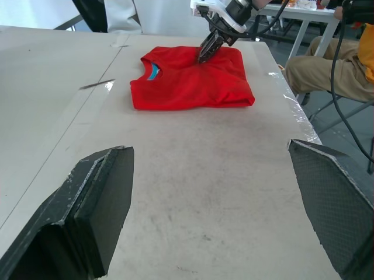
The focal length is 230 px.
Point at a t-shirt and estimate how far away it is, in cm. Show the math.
Pixel: (193, 79)
Edge pixels: (135, 79), (245, 76)
Size in the image = sqrt((245 - 135)**2 + (79 - 76)**2) = 110 px
True size ~ 19.8 cm
Depth = focal length * true size / size in the image = 230 * 19.8 / 110 = 41.4 cm
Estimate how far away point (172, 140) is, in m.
0.292
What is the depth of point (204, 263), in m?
0.183
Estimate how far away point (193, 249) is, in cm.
19.2
